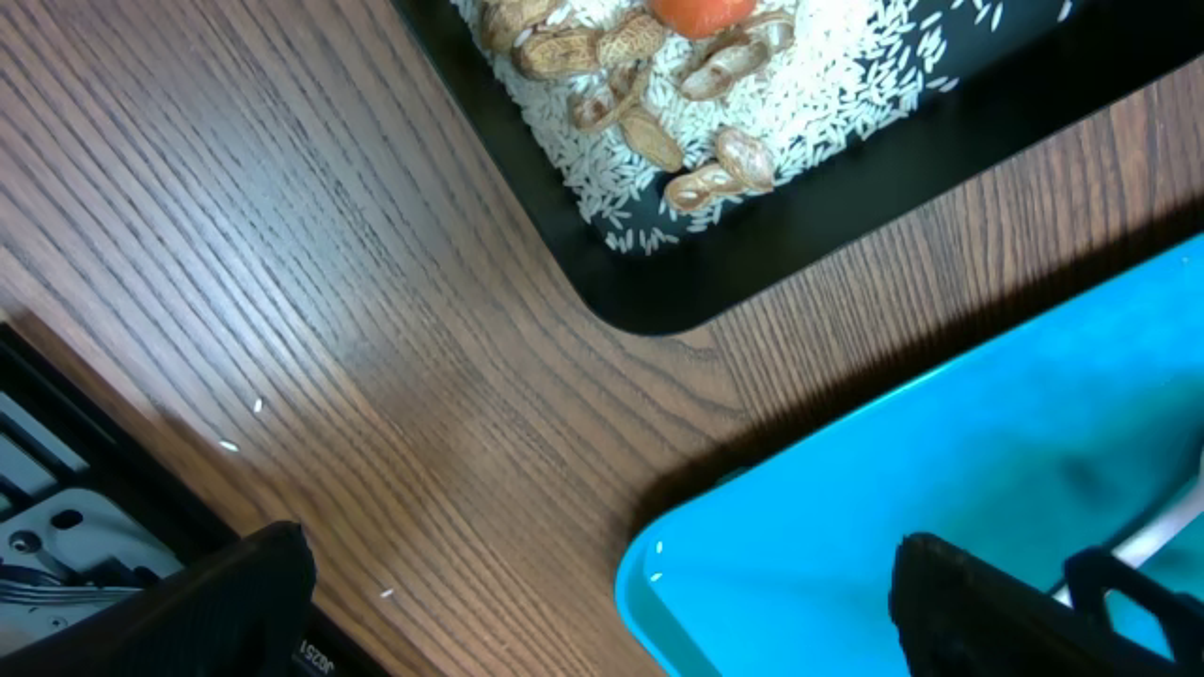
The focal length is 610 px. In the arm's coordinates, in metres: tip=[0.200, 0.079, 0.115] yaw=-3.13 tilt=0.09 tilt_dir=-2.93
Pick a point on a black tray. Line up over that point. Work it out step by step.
Black tray: at (1046, 72)
Where the gripper would land: (570, 286)
Offset right in the picture ~ 0.136 m
Offset up in the picture ~ 0.068 m
Picture right, in the arm's axes = (cos(yaw), sin(yaw)) = (cos(-3.13), sin(-3.13)) = (-1.000, -0.012)
Picture up, in the arm's axes = (-sin(yaw), cos(yaw)) = (0.012, -1.000)
Move = offset right * picture right + offset up * picture up = 0.136 * (-1.000, -0.012) + 0.068 * (0.012, -1.000) = (-0.135, -0.070) m
Goal = tip + move = (0.200, 0.079) + (-0.135, -0.070) = (0.065, 0.009) m
Distance to move = sqrt((-0.135)**2 + (-0.070)**2) = 0.152 m
Lined up before the move (within 0.02 m)? 0.152 >= 0.02, so no
